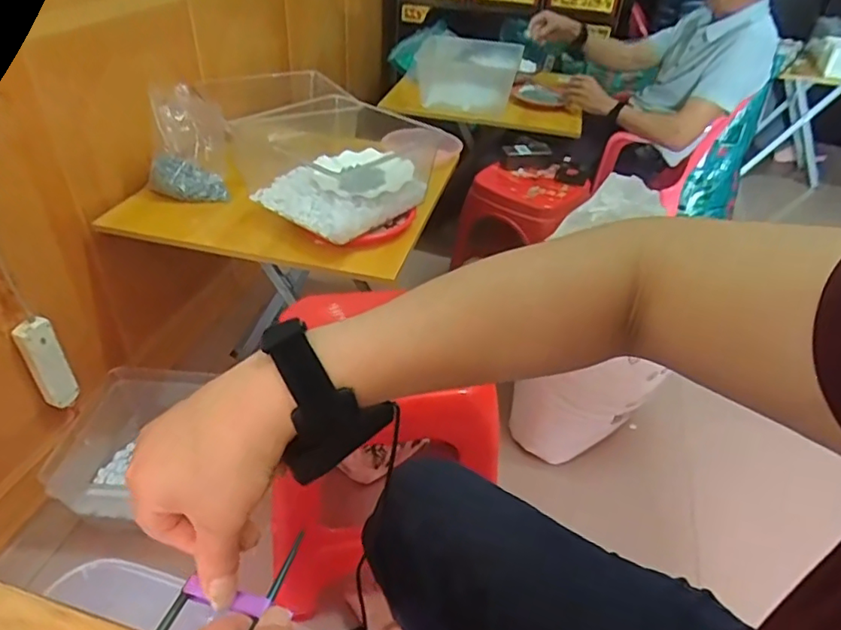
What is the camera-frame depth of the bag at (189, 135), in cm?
114.2
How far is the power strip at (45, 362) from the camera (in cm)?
106.1
